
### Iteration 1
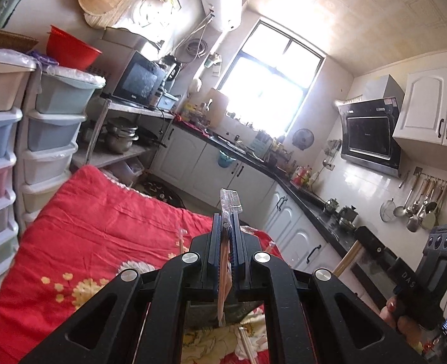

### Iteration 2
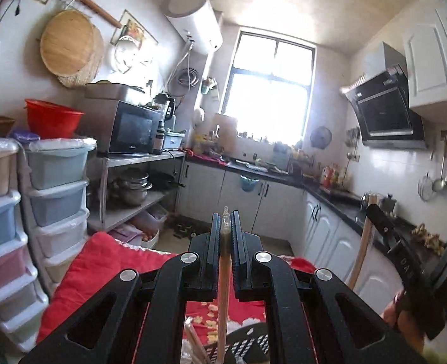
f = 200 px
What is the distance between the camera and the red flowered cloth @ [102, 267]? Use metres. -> 0.42 m
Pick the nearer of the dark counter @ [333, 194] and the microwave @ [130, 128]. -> the microwave
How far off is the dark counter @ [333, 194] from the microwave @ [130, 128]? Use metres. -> 1.48 m
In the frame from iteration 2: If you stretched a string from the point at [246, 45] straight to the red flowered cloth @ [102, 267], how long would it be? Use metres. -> 2.94 m
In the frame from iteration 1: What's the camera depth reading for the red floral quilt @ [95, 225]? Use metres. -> 0.38 m
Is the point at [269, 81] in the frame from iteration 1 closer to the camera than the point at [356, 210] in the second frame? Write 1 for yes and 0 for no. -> 0
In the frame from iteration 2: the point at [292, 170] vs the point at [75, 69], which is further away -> the point at [292, 170]
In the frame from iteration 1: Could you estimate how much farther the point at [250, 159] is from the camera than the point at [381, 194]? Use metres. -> 0.95 m
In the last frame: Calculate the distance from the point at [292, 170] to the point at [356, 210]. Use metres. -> 1.17 m
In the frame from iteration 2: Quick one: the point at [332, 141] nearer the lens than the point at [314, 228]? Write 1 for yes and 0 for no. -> 0
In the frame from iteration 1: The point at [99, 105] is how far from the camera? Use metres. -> 0.73 m
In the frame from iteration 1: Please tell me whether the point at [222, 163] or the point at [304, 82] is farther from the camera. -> the point at [304, 82]
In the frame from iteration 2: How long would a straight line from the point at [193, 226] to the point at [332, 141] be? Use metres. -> 1.98 m
